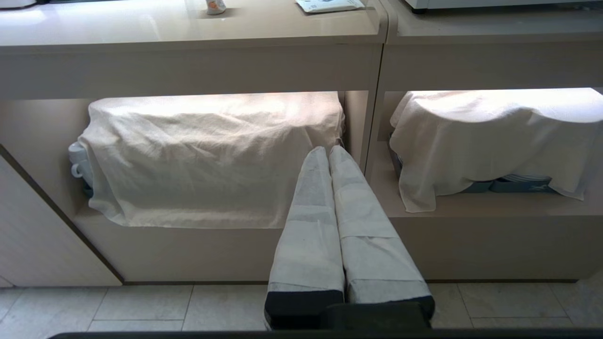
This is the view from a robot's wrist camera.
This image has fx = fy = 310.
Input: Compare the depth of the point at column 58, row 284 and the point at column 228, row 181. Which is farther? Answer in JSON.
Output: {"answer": "point at column 58, row 284"}
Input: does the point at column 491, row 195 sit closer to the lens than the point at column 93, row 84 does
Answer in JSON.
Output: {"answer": false}
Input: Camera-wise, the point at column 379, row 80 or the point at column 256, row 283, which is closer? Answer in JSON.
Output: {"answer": "point at column 379, row 80"}
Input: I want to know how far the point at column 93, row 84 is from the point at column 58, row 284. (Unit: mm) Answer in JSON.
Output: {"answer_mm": 944}
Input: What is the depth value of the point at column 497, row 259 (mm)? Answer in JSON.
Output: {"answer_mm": 1009}
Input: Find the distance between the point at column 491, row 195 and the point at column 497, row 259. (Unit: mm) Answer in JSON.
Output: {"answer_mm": 258}
